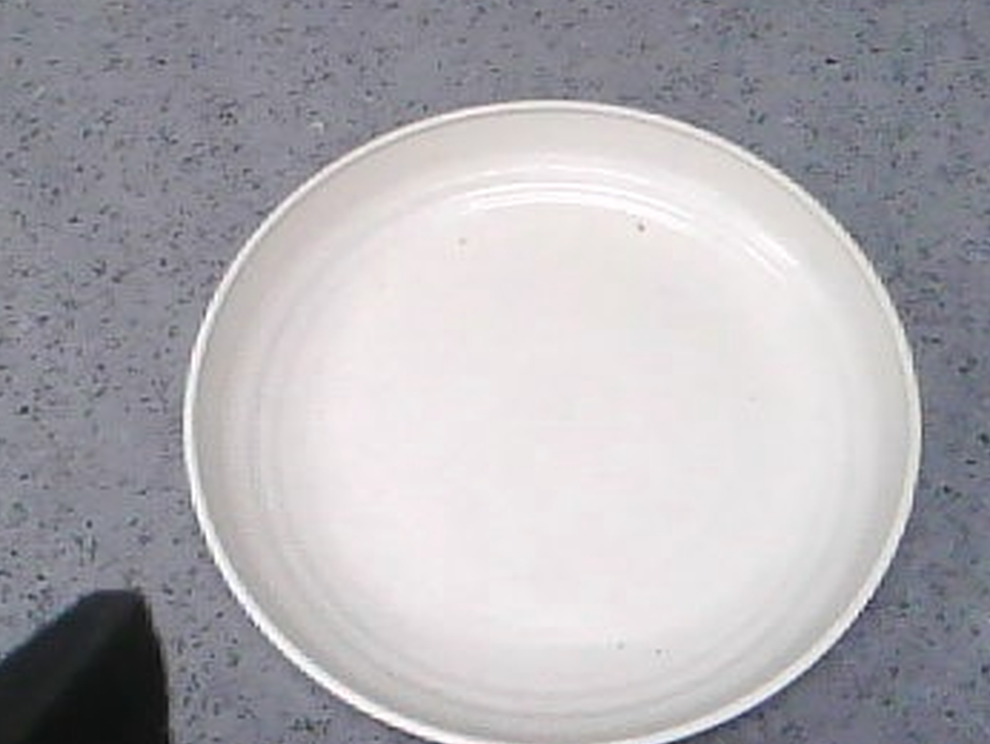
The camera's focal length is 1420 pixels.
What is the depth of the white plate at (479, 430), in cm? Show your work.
Physical size: about 19.4 cm
Opposite edges: (184, 430), (919, 430)
Apparent size = 919 - 184 = 735 px
Distance from the camera = focal length * physical size / apparent size = 1420 * 19.4 / 735 = 37.5 cm
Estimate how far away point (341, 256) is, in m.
0.414
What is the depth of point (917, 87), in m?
0.482
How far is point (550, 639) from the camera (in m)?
0.365
